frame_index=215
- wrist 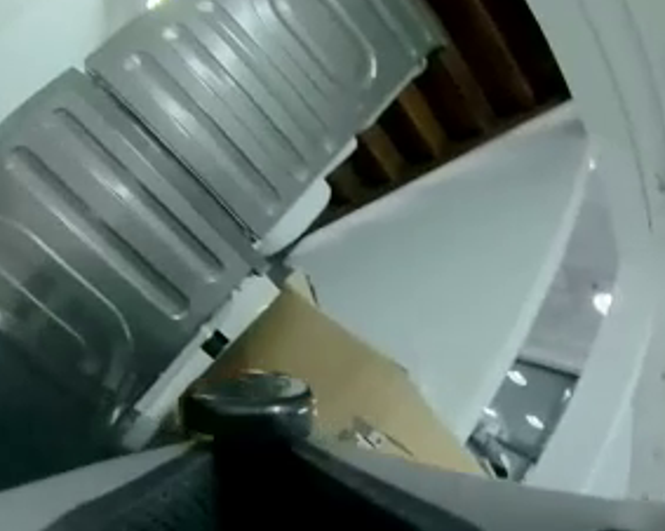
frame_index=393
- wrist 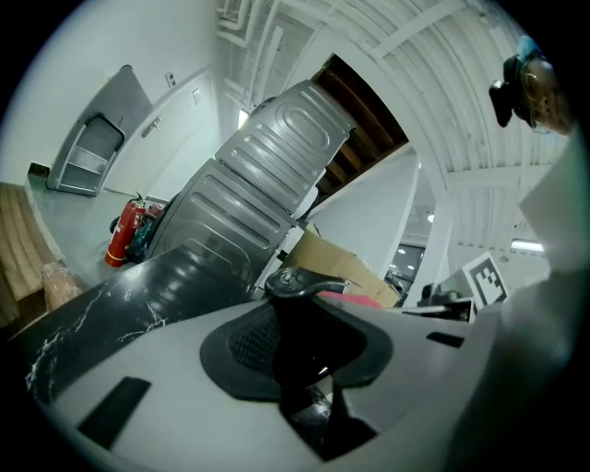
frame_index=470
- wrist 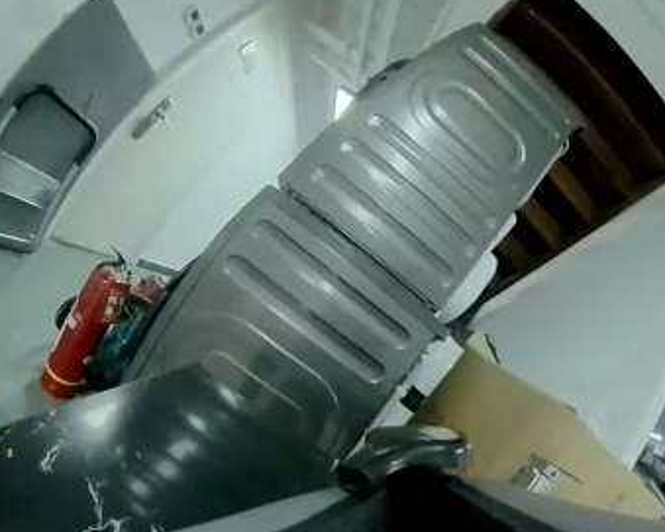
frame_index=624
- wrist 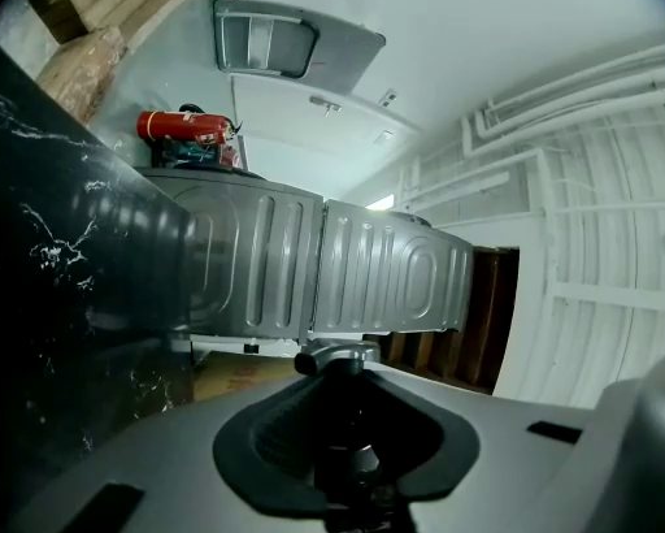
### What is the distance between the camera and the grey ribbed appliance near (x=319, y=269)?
Roughly 656mm.

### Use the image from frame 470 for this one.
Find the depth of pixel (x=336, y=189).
It's about 668mm away.

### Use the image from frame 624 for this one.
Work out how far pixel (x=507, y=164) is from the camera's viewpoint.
That's 1193mm.

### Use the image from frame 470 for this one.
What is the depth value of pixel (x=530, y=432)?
Maybe 389mm.

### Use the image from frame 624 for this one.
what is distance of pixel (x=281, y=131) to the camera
I'd say 2240mm.

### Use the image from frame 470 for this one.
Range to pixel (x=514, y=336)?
1630mm, roughly.

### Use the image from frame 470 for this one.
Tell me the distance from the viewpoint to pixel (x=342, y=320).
That's 619mm.

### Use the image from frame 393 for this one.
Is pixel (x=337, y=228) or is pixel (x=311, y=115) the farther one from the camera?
Pixel (x=337, y=228) is deeper.

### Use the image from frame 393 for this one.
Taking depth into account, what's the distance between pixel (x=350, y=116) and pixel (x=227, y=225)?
The distance is about 1808mm.

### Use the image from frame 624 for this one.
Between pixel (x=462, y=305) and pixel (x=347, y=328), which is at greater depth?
Pixel (x=462, y=305), I'd say.

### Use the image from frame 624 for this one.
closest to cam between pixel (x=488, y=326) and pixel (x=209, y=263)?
That would be pixel (x=209, y=263).

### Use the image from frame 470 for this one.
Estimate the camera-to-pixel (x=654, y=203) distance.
1107mm or so.

